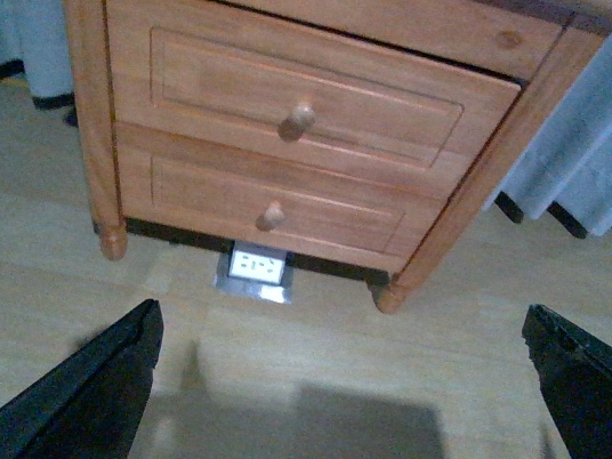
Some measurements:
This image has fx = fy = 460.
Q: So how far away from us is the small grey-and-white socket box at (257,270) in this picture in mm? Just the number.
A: 675
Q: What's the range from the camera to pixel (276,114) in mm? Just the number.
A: 434
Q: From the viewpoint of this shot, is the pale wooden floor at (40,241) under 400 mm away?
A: no
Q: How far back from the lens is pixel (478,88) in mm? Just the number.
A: 404
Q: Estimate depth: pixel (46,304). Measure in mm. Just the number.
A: 592
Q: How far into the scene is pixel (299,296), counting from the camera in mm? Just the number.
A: 698
